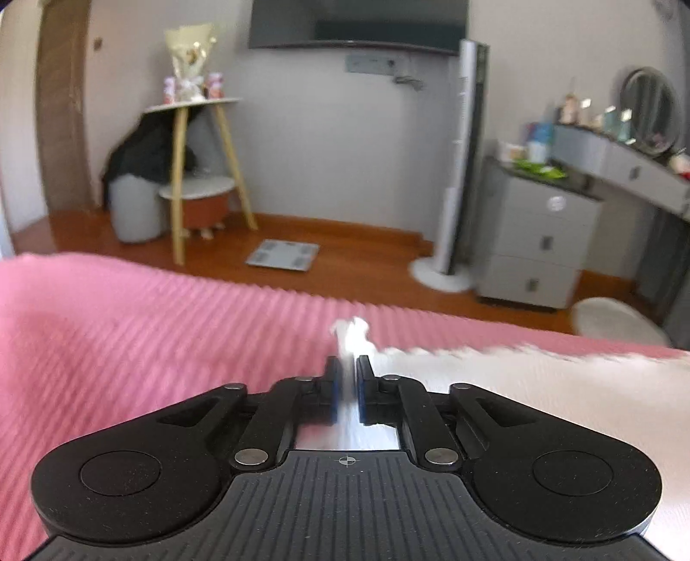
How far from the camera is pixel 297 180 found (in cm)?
152.8

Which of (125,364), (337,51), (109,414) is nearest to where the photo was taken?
(109,414)

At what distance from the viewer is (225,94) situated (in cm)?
133.7

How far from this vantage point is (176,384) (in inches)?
6.64

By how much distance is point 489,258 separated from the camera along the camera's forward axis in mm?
1094

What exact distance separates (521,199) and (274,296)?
3.224 feet

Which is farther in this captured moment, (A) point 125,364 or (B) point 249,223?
(B) point 249,223

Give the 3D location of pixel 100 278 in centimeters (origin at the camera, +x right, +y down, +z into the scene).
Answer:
(-24.8, -0.7, 25.5)

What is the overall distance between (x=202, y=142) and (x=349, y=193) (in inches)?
32.64

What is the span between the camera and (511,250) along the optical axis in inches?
41.01

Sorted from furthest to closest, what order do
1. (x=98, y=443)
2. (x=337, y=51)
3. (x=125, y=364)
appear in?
(x=337, y=51), (x=125, y=364), (x=98, y=443)

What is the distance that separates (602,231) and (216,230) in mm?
2020

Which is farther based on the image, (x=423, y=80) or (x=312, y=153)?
(x=312, y=153)

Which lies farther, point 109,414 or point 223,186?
point 223,186

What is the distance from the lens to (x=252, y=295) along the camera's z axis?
0.842 feet

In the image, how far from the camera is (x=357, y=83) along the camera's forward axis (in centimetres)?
124.8

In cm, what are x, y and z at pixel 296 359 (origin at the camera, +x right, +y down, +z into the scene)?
(-3.2, 4.7, 19.9)

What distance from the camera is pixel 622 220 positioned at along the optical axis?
1.174 meters

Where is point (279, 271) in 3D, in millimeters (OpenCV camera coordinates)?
(-282, -58, 1321)

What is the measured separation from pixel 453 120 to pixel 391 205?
0.521 metres

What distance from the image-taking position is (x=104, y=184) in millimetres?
1261

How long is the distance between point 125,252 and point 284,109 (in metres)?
1.076

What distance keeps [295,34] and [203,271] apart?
3.669 feet
